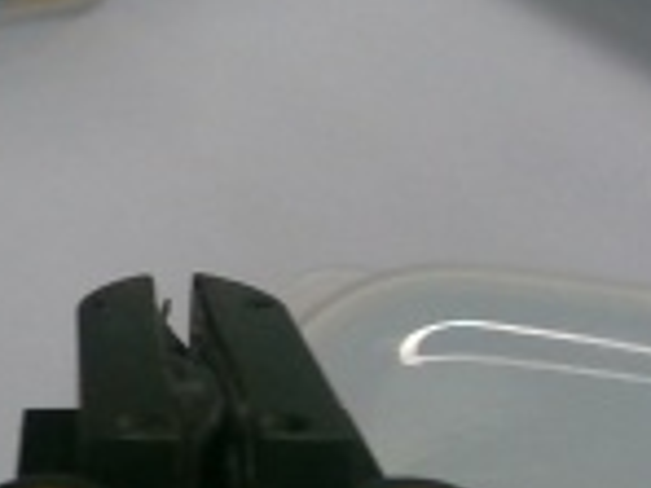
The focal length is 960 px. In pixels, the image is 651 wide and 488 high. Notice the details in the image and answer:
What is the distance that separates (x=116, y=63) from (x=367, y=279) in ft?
0.30

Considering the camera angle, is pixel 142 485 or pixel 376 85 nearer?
pixel 142 485

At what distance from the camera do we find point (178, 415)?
0.269ft

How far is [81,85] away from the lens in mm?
244

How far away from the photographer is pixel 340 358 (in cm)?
20.4

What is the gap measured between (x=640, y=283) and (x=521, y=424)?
43 mm

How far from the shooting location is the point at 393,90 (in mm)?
251

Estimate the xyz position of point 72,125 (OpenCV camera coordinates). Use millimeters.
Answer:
(-63, -30, 236)

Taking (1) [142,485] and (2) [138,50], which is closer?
(1) [142,485]

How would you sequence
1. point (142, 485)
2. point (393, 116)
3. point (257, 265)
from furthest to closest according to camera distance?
point (393, 116), point (257, 265), point (142, 485)

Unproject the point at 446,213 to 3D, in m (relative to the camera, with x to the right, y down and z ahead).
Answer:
(0.026, -0.007, 0.230)

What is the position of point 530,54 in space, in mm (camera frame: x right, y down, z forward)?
(48, -47, 261)

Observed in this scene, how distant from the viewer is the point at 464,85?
0.25 metres

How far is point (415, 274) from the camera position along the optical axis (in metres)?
0.22

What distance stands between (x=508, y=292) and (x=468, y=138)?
0.148ft

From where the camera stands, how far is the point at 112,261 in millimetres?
215

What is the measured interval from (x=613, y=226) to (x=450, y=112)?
46mm

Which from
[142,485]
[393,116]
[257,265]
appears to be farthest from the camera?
[393,116]

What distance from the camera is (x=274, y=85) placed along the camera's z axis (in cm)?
24.9

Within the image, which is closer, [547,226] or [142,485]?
[142,485]

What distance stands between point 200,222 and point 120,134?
34 mm

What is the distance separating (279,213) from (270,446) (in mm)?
151

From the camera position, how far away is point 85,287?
211 mm
